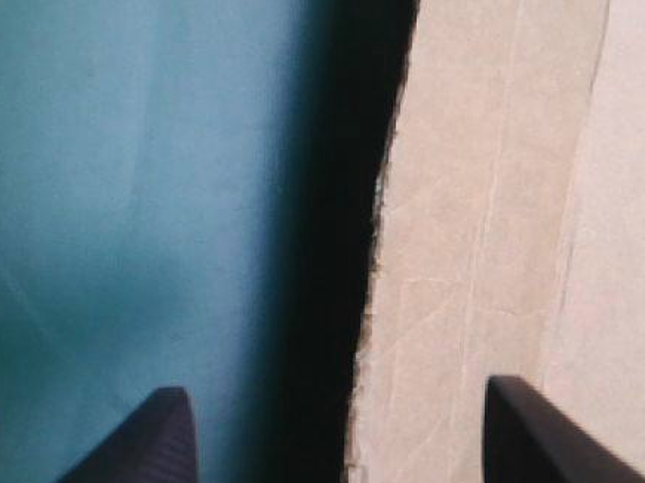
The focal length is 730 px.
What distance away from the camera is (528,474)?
0.10m

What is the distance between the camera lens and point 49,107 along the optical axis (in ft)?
0.56

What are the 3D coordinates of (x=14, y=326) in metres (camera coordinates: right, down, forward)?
(-0.072, 0.020, 0.173)

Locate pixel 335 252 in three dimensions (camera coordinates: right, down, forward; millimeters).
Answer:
(4, 3, 207)

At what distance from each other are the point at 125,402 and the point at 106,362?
0.01m

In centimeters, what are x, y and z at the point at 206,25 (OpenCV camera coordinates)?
(-2.9, -5.4, 18.4)

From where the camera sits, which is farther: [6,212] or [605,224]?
[605,224]

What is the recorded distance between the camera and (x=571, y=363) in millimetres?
261

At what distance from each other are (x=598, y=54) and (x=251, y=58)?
0.402ft

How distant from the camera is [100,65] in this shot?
0.571 ft

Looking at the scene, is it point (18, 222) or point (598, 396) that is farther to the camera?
point (598, 396)

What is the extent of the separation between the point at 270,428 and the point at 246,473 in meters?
0.01

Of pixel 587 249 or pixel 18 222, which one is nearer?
pixel 18 222

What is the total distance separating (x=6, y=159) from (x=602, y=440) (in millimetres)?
226

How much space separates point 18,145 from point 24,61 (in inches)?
0.75

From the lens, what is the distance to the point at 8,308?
172 mm

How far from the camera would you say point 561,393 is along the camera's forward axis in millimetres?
261

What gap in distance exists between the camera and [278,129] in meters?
0.20

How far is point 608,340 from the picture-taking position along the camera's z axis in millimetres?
268

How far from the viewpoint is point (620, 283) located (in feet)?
0.88

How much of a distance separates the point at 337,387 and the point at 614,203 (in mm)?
123
